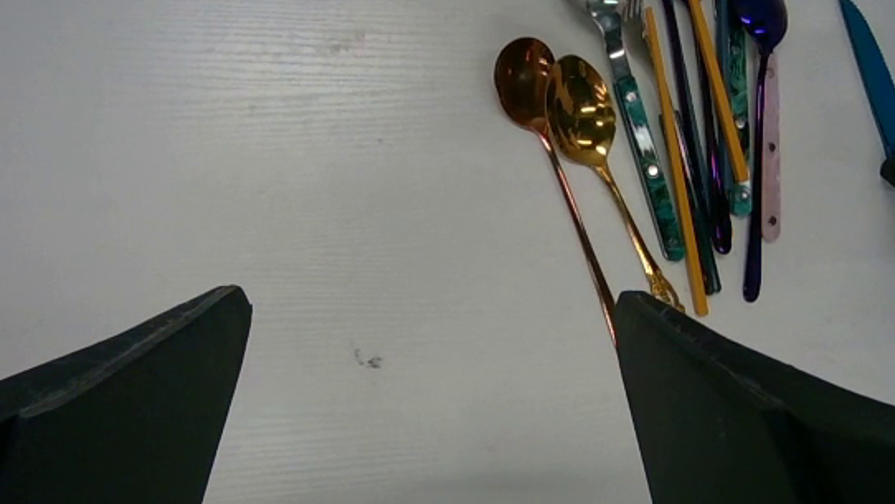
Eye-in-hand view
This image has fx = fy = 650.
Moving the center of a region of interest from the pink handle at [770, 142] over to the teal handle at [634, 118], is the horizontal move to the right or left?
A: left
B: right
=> A
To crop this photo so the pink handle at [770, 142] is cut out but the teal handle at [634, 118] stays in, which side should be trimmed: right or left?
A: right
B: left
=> A
